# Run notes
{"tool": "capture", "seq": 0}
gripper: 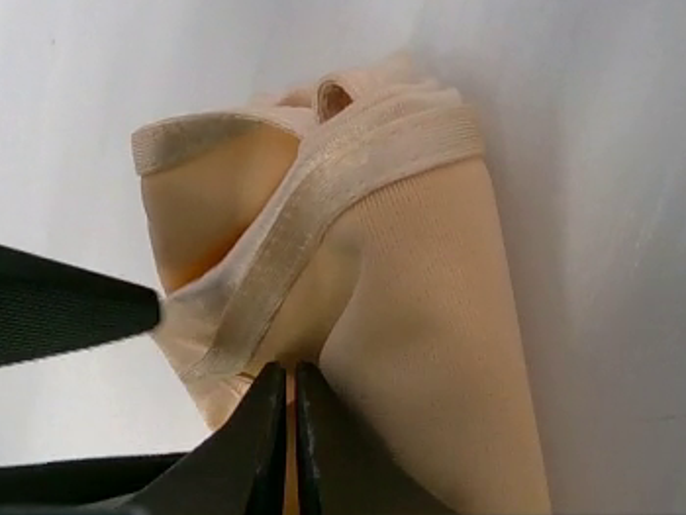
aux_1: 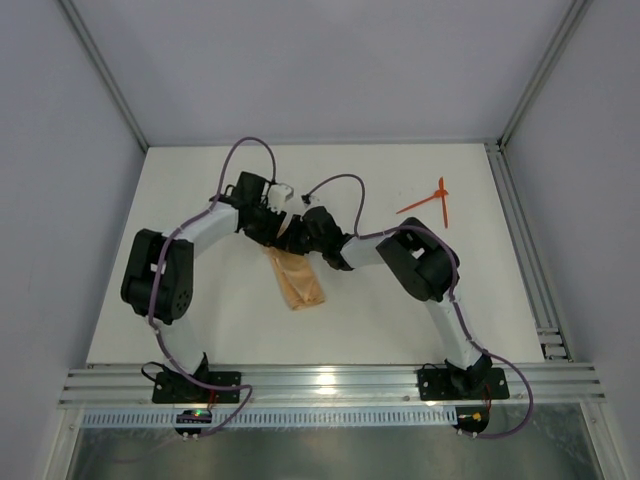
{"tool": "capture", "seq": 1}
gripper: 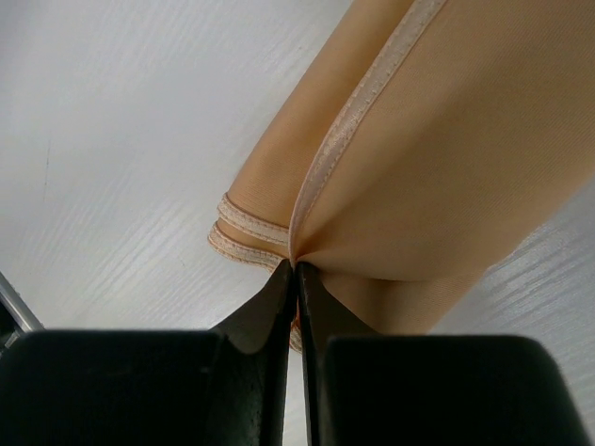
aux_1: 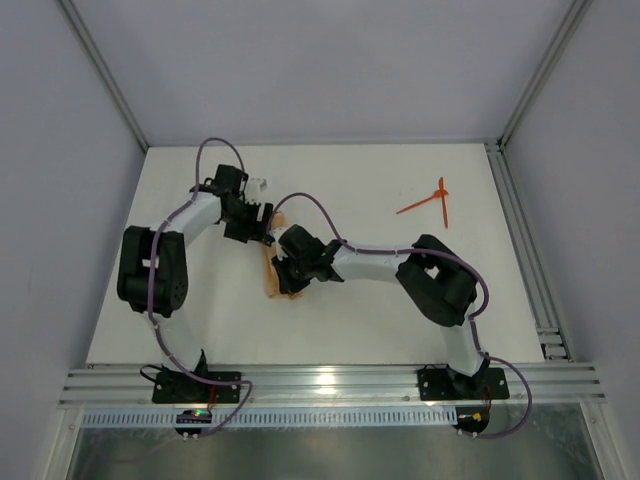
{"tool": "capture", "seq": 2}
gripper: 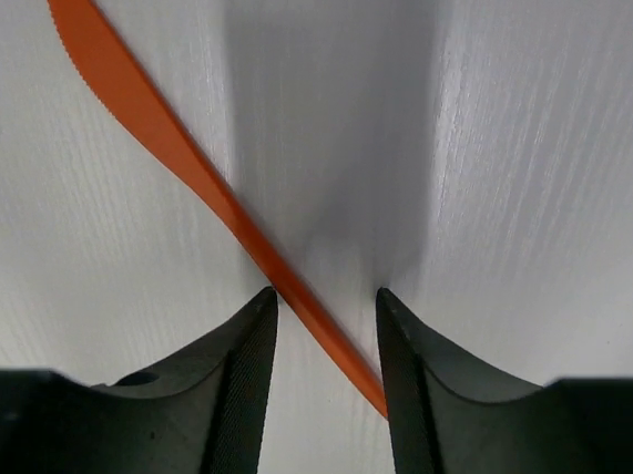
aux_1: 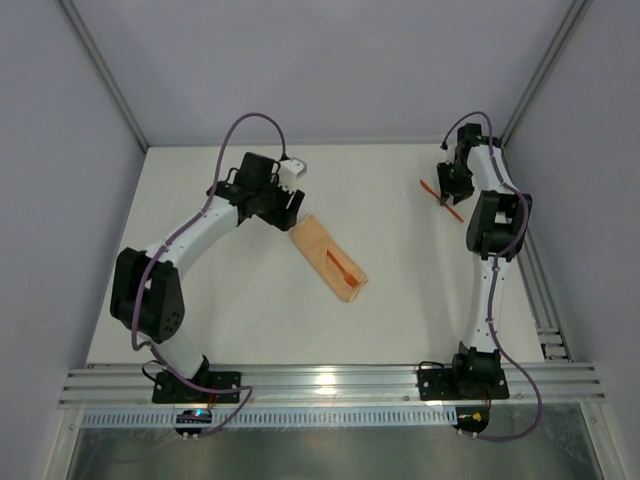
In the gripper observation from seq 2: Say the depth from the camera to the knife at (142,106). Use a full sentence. The knife at (142,106) appears at a camera distance of 11.9 cm.
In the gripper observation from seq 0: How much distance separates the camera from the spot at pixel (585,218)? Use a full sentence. The depth at the spot at pixel (585,218) is 11.5 cm.
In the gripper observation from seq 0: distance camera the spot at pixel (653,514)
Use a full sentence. From where the picture was taken, the spot at pixel (653,514) is about 10.7 cm away.
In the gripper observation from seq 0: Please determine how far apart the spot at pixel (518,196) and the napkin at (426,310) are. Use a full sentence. The actual distance between the spot at pixel (518,196) and the napkin at (426,310) is close to 2.9 cm.
